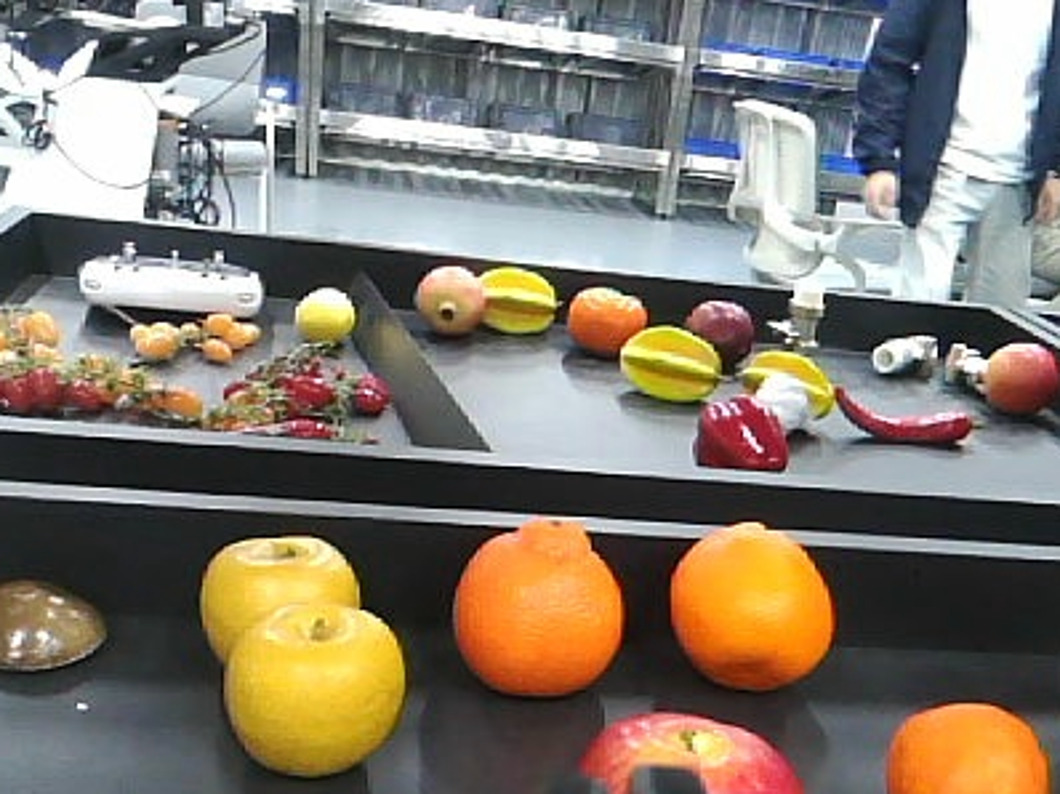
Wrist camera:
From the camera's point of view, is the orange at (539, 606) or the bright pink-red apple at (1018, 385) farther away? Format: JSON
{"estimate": "bright pink-red apple"}
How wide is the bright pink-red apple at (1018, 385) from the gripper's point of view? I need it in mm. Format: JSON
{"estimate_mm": 77}
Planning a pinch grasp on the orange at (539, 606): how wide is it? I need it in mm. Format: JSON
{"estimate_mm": 91}
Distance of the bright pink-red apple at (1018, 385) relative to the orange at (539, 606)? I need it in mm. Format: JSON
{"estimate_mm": 886}
